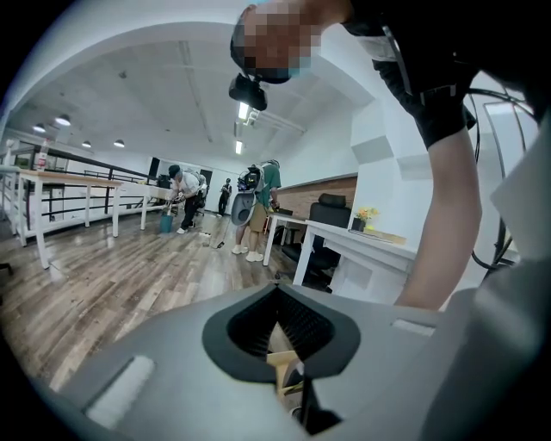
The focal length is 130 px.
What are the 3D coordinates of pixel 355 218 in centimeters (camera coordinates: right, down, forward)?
(71.1, -2.5, 104.4)

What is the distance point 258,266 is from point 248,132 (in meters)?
4.261

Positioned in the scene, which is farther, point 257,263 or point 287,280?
point 257,263

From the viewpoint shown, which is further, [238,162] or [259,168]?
[238,162]

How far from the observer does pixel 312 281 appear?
1.520 metres

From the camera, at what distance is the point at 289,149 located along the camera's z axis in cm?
354.7

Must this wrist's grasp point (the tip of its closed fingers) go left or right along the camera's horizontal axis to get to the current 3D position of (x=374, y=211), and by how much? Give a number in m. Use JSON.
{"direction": "right", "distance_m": 0.806}

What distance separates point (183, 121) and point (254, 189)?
4.900m

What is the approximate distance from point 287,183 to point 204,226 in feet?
7.829

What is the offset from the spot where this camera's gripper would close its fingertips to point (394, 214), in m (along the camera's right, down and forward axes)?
(0.969, -0.105, 0.740)

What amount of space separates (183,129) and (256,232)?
227.39 inches

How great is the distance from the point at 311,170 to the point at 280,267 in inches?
70.35

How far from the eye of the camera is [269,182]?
1709mm

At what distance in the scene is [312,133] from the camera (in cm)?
243.8

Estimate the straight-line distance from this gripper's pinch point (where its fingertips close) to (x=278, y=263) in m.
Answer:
1.959

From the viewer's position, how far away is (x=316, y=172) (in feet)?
7.053

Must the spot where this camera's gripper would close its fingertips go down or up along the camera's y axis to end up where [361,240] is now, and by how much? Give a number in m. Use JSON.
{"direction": "down", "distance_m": 0.032}

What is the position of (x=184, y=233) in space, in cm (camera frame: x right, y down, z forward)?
(-171.1, 24.0, 219.9)

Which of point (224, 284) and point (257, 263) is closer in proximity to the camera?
point (224, 284)

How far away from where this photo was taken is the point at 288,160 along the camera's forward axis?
3.449m

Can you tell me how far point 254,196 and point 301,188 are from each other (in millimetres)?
1539

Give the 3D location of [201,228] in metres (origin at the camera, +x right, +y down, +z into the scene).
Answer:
(-1.719, 0.176, 2.855)

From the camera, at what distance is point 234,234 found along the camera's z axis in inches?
121.81

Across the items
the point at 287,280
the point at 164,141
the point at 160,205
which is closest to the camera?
the point at 287,280

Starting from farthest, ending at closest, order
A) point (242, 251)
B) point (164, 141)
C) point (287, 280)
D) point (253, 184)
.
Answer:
point (164, 141) → point (242, 251) → point (253, 184) → point (287, 280)

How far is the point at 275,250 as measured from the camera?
8.687ft

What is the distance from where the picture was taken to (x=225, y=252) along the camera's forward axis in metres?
1.918
